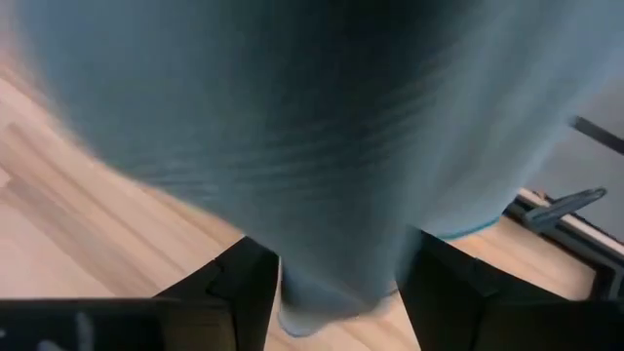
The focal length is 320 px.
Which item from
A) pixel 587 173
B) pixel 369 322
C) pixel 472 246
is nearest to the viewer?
pixel 369 322

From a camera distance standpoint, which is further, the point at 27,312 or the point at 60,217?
the point at 60,217

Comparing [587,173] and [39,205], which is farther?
[587,173]

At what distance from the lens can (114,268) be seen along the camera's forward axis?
11.58 inches

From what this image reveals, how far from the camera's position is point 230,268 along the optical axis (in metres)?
0.069

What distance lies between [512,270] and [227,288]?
0.335 metres

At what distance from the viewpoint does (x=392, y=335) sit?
0.284 metres

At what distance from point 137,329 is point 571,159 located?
5.545ft

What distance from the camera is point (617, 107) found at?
1400 millimetres

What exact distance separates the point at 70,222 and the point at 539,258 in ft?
1.527

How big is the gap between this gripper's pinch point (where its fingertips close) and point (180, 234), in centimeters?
24.3

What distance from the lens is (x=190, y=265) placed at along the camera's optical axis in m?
0.298

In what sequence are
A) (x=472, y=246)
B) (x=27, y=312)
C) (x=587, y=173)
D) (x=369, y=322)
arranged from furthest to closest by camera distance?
(x=587, y=173) > (x=472, y=246) > (x=369, y=322) > (x=27, y=312)

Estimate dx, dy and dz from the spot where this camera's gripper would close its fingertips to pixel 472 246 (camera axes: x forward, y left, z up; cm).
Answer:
(20.5, -15.4, -5.1)

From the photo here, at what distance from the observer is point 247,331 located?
6.8 cm

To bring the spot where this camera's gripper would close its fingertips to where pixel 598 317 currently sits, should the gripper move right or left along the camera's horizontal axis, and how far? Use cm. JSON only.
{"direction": "right", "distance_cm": 2.6}

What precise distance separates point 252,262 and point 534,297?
0.190 feet

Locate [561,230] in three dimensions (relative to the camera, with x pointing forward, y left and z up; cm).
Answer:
(30.5, -24.7, -5.2)

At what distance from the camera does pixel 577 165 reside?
129.3 cm

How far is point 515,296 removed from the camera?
2.34 inches

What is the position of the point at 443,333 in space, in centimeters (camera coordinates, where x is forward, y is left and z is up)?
(7.4, -3.2, -3.7)

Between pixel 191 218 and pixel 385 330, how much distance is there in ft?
0.695

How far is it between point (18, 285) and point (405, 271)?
358 millimetres

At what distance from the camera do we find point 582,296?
0.301m

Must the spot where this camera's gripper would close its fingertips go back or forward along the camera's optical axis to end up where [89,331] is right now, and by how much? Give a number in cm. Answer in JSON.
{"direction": "back", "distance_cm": 7.3}

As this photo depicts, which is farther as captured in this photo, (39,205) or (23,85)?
(23,85)

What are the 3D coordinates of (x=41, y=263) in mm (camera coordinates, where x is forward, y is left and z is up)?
(293, 250, -81)
